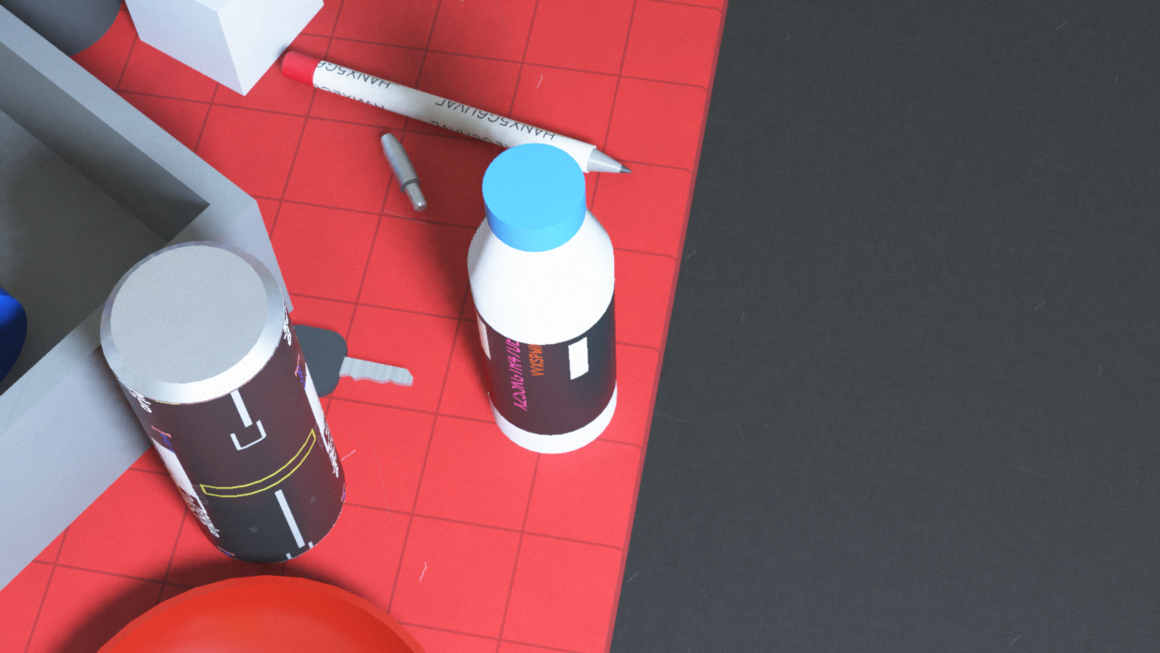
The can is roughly 5.1 centimetres across.
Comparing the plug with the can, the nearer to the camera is the can.
